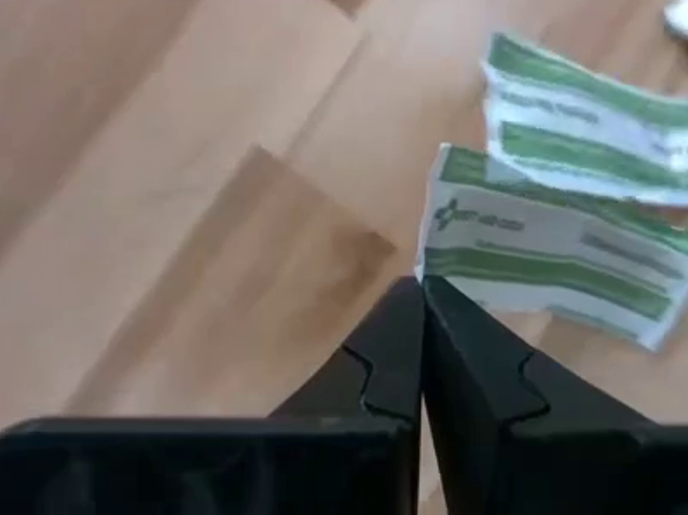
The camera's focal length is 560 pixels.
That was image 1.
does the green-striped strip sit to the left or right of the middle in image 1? right
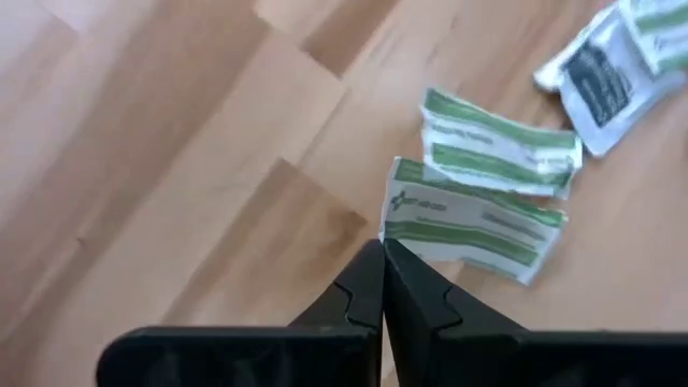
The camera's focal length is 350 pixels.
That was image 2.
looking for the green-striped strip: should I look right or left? right
